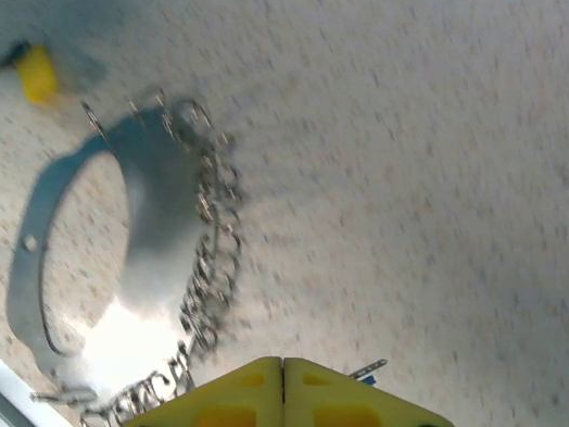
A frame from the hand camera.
[INFO] the blade shows located at (369, 369) vs the yellow key located at (35, 72) farther: the yellow key
[INFO] measured depth of the spot at (118, 104): 25.4 cm
[INFO] the spot at (490, 97) depth: 22.6 cm
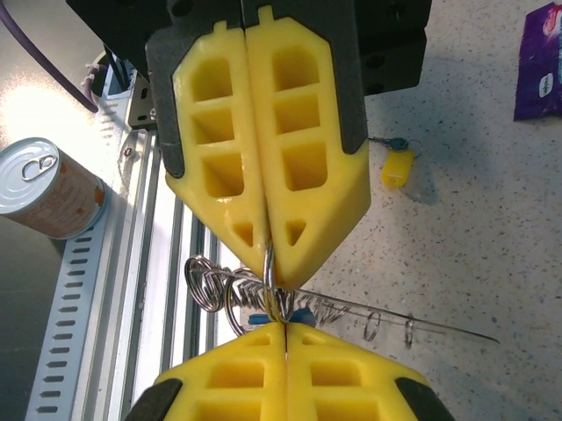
[INFO] measured depth of the yellow-headed key located at (397, 166): 29.6 cm
[INFO] the can located at (48, 189) depth: 27.8 cm
